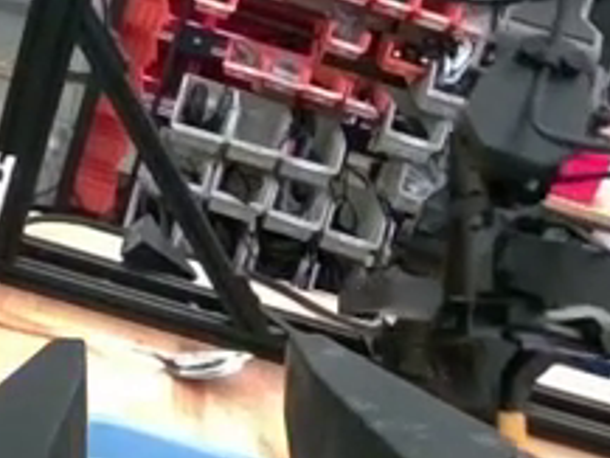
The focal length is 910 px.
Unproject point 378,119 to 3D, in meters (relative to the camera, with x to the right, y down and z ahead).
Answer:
(0.174, -0.281, 2.416)

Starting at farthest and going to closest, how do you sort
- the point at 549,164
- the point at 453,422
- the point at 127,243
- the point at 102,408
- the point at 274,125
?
the point at 274,125, the point at 127,243, the point at 102,408, the point at 549,164, the point at 453,422

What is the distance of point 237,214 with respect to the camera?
2354mm

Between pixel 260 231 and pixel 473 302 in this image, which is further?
pixel 260 231

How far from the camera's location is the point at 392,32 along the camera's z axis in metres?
2.370

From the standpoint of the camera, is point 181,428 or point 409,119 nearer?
point 181,428

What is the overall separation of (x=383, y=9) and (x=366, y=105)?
0.802 feet

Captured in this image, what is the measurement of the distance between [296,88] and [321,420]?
89.64 inches

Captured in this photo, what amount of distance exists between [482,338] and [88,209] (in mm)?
2436

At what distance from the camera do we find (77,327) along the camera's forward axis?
0.690 m

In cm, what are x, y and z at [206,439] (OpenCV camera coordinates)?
(-6.7, 14.2, 61.3)

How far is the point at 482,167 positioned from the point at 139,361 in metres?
0.290

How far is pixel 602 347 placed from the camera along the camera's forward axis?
0.587m

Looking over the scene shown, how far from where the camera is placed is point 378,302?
1.748 ft

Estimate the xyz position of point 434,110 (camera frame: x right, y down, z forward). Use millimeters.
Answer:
(303, -292, 2361)

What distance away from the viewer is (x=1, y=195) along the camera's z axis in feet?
2.176

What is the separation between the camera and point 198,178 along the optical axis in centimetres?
234.2

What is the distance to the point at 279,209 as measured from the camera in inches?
93.38

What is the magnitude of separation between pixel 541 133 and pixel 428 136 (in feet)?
6.297

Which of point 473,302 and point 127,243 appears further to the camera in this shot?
point 127,243

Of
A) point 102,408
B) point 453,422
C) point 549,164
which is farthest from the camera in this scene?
point 102,408

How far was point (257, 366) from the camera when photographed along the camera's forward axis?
0.746 m

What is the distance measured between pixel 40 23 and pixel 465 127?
1.041 feet
